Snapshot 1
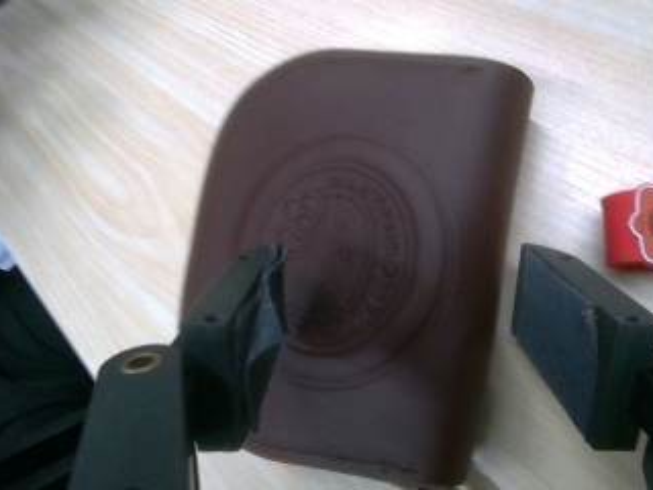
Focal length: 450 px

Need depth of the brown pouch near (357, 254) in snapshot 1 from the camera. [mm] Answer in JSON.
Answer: {"result_mm": 108}
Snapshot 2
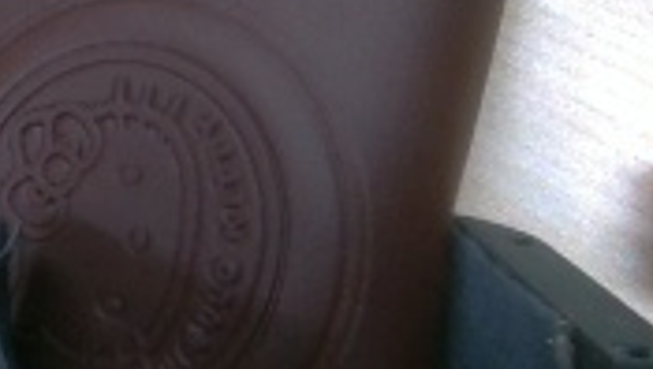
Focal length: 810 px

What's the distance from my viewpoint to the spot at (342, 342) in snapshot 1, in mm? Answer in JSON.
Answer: {"result_mm": 109}
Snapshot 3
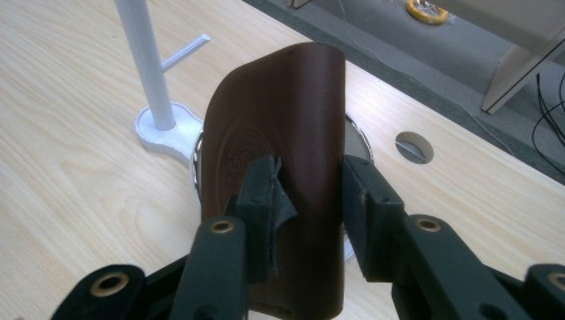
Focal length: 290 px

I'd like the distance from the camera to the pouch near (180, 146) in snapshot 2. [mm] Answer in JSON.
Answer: {"result_mm": 99}
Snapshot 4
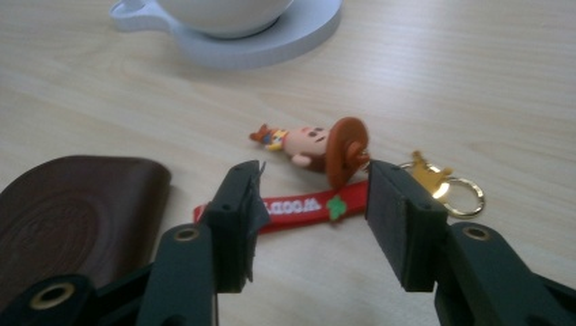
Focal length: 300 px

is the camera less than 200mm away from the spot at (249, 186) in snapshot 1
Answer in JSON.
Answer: {"result": true}
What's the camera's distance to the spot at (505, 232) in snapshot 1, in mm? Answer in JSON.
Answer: {"result_mm": 104}
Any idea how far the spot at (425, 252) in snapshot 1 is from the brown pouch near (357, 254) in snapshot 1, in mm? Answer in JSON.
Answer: {"result_mm": 17}
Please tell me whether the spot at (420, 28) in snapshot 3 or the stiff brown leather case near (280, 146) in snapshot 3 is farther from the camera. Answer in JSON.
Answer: {"result": "spot at (420, 28) in snapshot 3"}
